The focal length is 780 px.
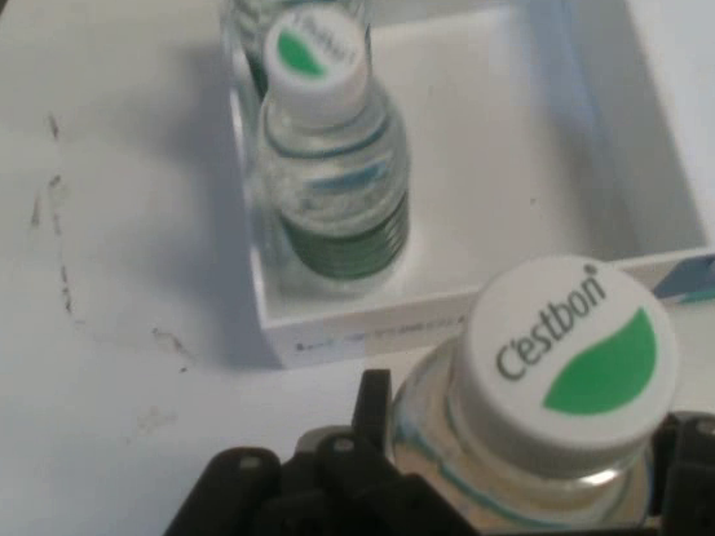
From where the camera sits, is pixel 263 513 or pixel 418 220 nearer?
pixel 263 513

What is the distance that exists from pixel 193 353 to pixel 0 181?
0.148 m

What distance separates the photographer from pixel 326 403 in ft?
1.264

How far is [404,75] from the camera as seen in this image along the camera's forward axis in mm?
444

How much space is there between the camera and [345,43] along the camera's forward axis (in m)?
0.236

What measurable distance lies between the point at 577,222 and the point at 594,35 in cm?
10.3

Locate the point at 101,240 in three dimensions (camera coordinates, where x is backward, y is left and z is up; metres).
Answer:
(-0.416, 0.136, 0.014)

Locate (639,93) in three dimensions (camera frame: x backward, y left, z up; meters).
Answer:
(-0.375, -0.133, 0.083)

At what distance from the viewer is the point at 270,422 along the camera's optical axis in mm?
383

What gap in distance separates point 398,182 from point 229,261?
0.471ft

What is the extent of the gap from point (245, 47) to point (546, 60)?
0.621 ft

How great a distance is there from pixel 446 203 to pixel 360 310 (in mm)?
120

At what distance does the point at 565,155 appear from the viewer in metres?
0.425

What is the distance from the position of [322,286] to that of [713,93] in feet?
0.651

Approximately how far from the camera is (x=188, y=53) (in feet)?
1.486

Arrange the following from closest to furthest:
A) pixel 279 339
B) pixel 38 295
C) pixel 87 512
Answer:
pixel 279 339 → pixel 87 512 → pixel 38 295

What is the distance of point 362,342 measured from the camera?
1.196 ft

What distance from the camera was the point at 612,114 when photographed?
1.359 ft

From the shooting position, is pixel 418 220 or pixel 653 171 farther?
pixel 418 220

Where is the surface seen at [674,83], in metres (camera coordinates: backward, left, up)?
(-0.358, -0.142, 0.083)

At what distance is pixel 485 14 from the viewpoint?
454 millimetres

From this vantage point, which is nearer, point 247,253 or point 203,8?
point 247,253

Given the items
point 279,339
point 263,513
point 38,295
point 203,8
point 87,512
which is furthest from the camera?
point 203,8
